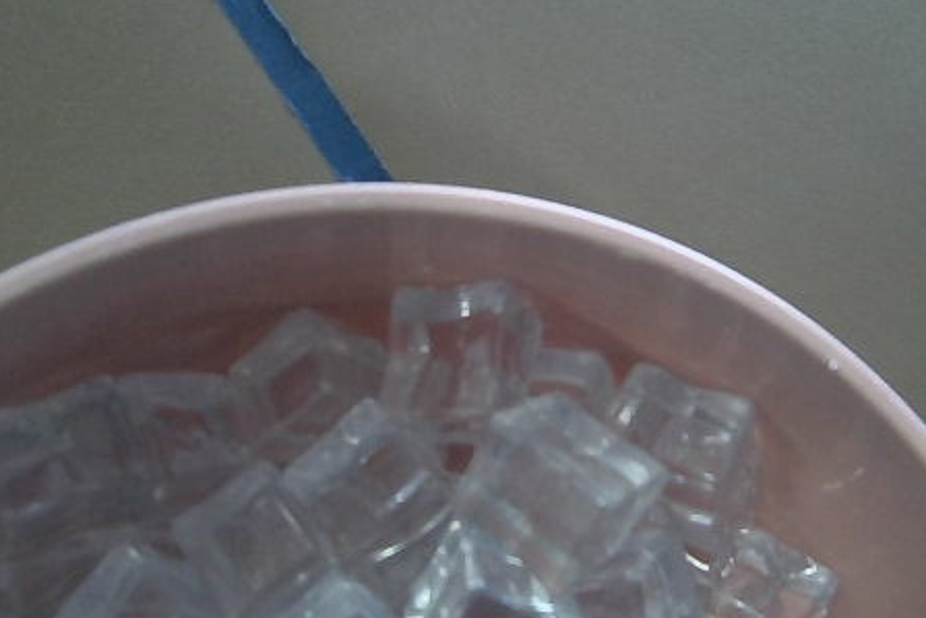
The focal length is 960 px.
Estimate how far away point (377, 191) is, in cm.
12.1
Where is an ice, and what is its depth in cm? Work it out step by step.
Pixel: (561, 490)
Endpoints: (487, 436), (623, 540)
Apparent size = √((623 − 487)² + (540 − 436)²) = 171 px
Physical size ≈ 2.8 cm
Depth = focal length × physical size ÷ apparent size = 960 × 2.8 ÷ 171 = 15.7 cm
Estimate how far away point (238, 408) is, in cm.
16.8
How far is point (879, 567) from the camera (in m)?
0.16
